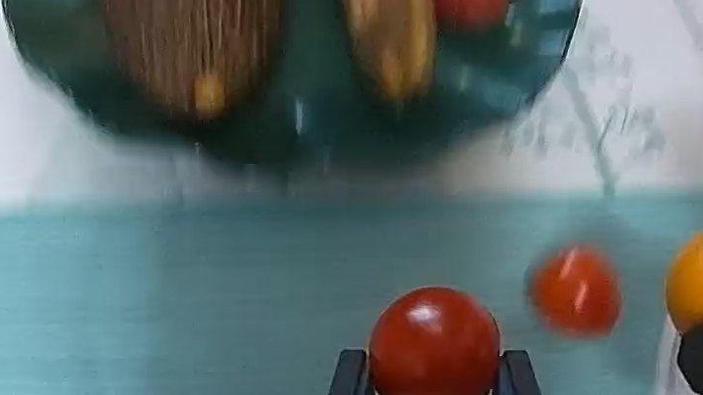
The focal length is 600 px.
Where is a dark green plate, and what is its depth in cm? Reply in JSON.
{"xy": [526, 45], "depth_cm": 23.0}
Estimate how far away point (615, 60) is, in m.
0.267
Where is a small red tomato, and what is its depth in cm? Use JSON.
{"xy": [435, 356], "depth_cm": 11.1}
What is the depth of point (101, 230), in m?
0.172
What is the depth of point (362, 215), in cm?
19.9
